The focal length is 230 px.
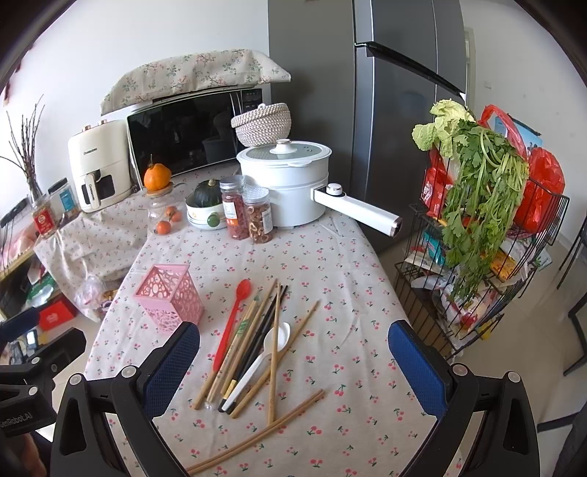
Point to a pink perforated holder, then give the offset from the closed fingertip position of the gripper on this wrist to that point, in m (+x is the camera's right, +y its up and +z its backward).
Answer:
(170,297), offset (-0.170, -0.016, -0.139)

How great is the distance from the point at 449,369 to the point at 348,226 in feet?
1.726

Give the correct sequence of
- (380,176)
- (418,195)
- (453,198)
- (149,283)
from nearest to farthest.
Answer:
(453,198), (149,283), (380,176), (418,195)

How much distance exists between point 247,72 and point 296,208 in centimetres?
48.0

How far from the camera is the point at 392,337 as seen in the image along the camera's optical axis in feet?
0.334

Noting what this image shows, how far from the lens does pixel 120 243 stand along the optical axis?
62.2 centimetres

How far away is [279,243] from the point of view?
524mm

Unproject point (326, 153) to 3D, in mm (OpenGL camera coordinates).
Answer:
(72, 244, -485)

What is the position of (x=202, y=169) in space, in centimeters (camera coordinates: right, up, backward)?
(-32.2, 30.8, -69.6)

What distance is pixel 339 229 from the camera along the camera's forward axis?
1.829ft

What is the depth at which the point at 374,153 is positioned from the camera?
1.952 feet

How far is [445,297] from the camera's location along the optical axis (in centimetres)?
41.4

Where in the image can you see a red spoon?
[232, 324]

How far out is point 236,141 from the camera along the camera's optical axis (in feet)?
2.197

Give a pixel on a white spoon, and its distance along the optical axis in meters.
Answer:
[270,346], 0.314 meters

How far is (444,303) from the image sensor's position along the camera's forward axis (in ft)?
1.372

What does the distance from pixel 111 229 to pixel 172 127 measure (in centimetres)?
40.0

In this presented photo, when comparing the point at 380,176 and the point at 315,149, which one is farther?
the point at 380,176

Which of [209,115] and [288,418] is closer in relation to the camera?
[288,418]

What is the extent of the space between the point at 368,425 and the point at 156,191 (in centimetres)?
66.9

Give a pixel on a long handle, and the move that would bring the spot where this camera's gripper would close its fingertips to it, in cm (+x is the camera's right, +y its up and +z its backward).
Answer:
(357, 210), offset (12.4, 13.2, -30.7)
